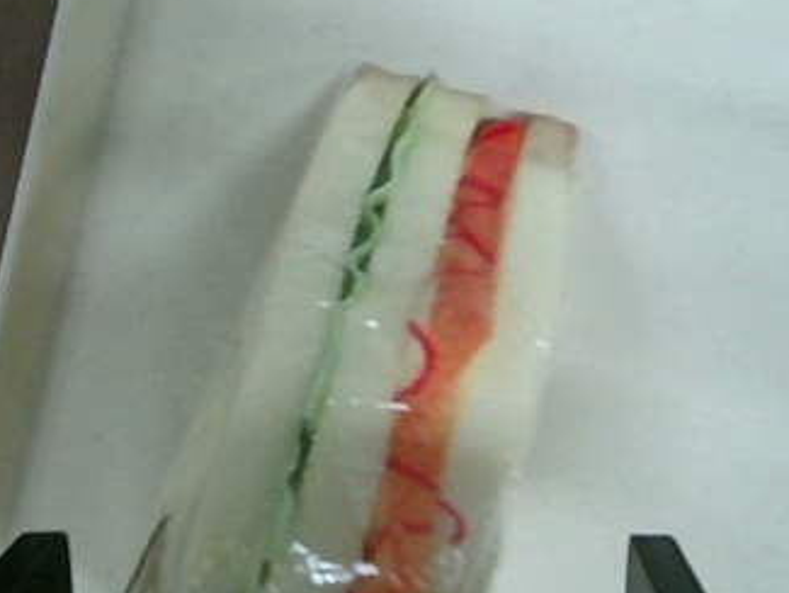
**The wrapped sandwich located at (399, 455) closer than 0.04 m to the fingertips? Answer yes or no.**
Yes

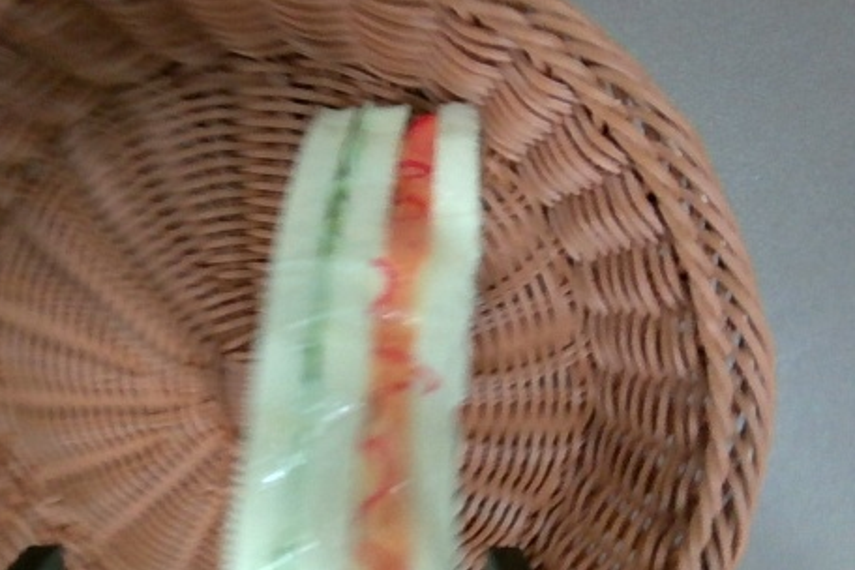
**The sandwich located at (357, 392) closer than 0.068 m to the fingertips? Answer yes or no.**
Yes

